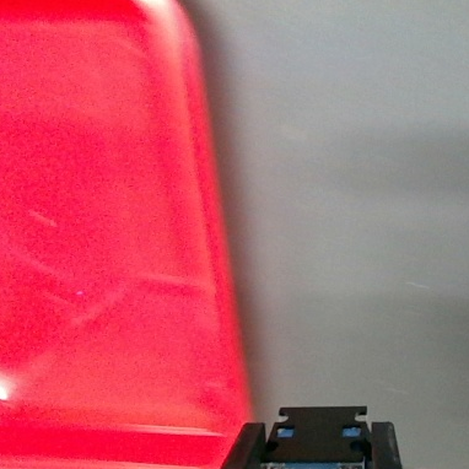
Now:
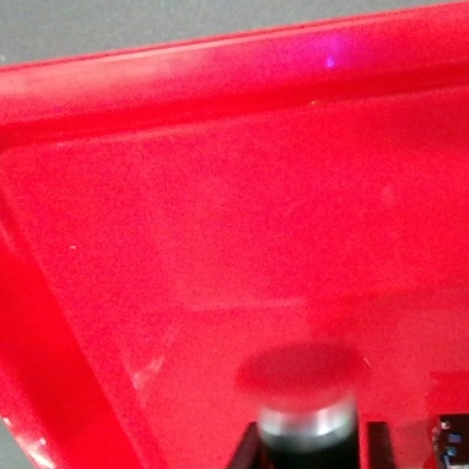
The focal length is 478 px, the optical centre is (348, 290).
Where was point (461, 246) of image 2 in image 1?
[81, 128]
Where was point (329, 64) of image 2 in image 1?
out of view
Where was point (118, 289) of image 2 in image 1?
out of view
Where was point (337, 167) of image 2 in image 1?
out of view
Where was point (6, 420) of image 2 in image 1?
out of view
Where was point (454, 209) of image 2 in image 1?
[70, 100]
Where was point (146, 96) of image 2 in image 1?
out of view
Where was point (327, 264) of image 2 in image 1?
out of view
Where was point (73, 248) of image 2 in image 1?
out of view
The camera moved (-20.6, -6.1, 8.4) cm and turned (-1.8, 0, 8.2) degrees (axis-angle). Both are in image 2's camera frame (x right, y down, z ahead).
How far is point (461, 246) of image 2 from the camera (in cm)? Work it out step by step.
Match in image 1: (81, 128)
Lens distortion: small
Corrected for the turn = (81, 128) rotated by (1.8, 0, -8.2) degrees = (57, 151)
Disparity in x = 57 - 461 = -404 px
Pixels from centre = 57 - 348 = -291 px
Depth = (focal length × move right - pixels from centre × move ahead) / disparity = (478 × (-20.6) - (-291) × 8.4) / (-404) = (-9846.8 - (-2444.4)) / (-404) = -7402.4 / (-404) = 18.3 cm
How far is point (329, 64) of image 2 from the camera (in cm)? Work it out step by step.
Match in image 1: out of view, so can't triangulate
Depth ≈ 12.5 cm
